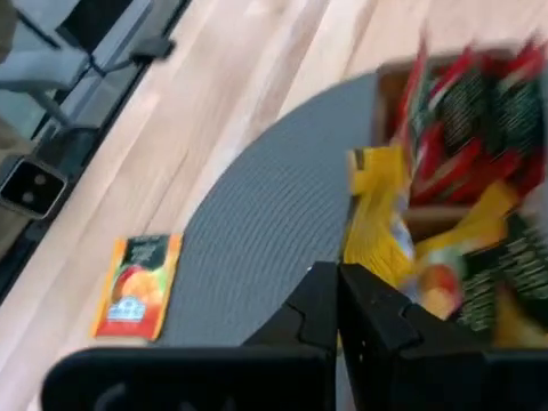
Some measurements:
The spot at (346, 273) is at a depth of 9.1 cm.
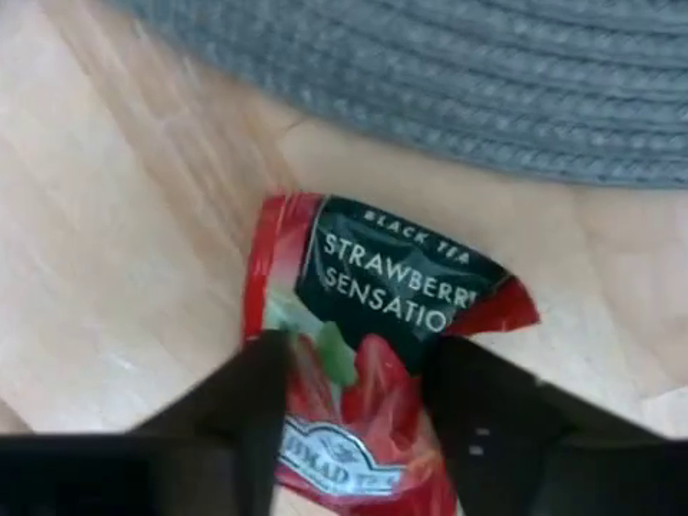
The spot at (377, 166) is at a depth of 8.7 cm.
